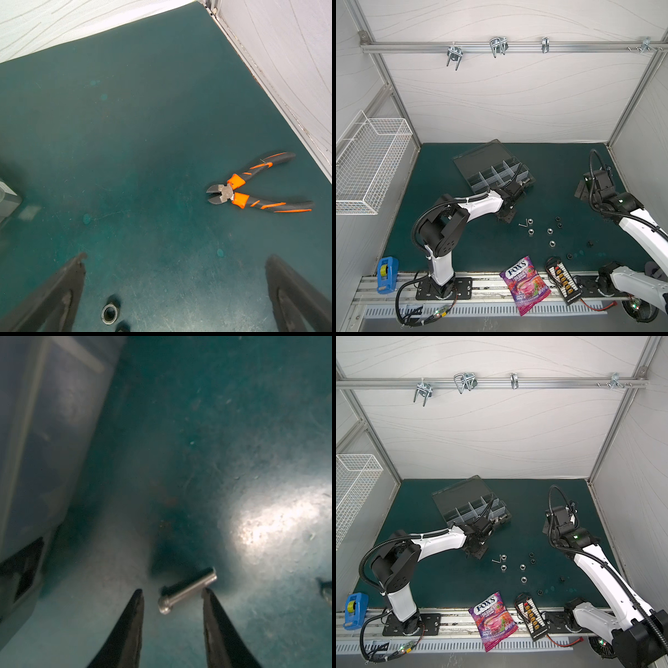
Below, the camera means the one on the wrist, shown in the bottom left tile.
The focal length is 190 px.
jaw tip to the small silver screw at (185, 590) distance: 12 mm
